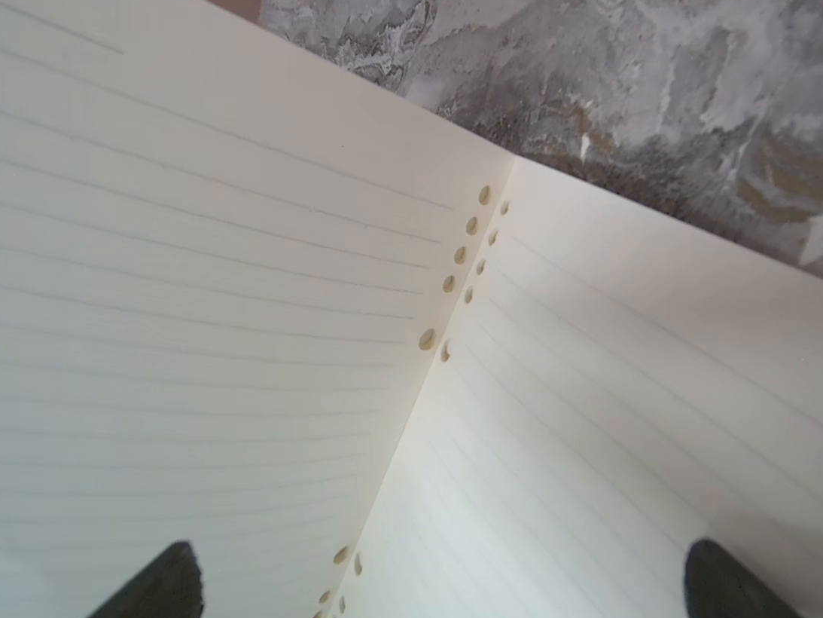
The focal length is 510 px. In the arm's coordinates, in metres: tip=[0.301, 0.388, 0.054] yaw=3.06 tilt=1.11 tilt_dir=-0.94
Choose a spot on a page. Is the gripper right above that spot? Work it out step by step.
Page: pixel (113, 238)
Spot straight below the gripper: (590, 548)
Gap right in the image ≈ -0.038 m
Gap up in the image ≈ 0.060 m
Image right, in the arm's axes = (cos(yaw), sin(yaw)) = (cos(3.06), sin(3.06)) = (-0.997, 0.082)
Image up, in the arm's axes = (-sin(yaw), cos(yaw)) = (-0.082, -0.997)
Move = gap right × image right + gap up × image up = -0.038 × (-0.997, 0.082) + 0.060 × (-0.082, -0.997) = (0.033, -0.063) m
New position = tip + move = (0.301, 0.388) + (0.033, -0.063) = (0.334, 0.325) m
Distance to move = √(0.033² + (-0.063)²) = 0.071 m
Lined up (within 0.02 m)? 0.071 ≥ 0.02, so no
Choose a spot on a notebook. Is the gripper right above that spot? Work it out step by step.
Notebook: pixel (153, 292)
Spot straight below the gripper: (590, 548)
Gap right in the image ≈ -0.044 m
Gap up in the image ≈ 0.053 m
Image right, in the arm's axes = (cos(yaw), sin(yaw)) = (cos(3.06), sin(3.06)) = (-0.997, 0.082)
Image up, in the arm's axes = (-sin(yaw), cos(yaw)) = (-0.082, -0.997)
Move = gap right × image right + gap up × image up = -0.044 × (-0.997, 0.082) + 0.053 × (-0.082, -0.997) = (0.040, -0.056) m
New position = tip + move = (0.301, 0.388) + (0.040, -0.056) = (0.341, 0.332) m
Distance to move = √(0.040² + (-0.056)²) = 0.069 m
Lined up (within 0.02 m)? 0.069 ≥ 0.02, so no
